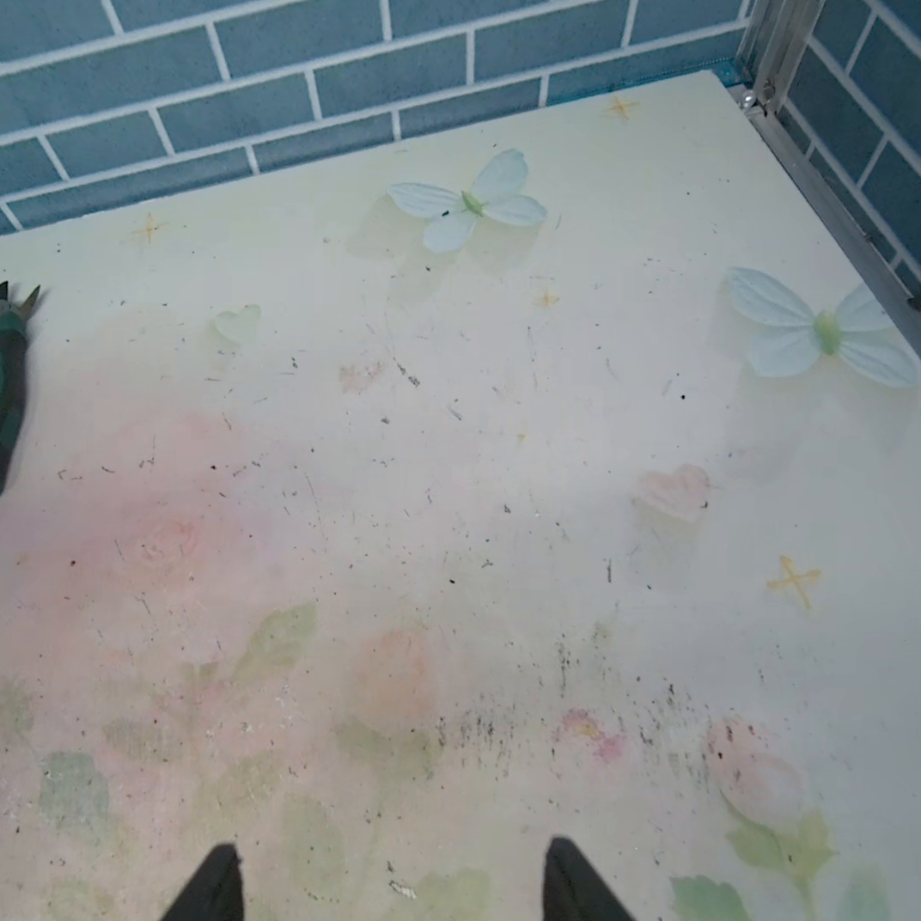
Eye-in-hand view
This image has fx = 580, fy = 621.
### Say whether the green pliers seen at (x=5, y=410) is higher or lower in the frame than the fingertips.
higher

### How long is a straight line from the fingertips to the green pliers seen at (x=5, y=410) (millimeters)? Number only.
394

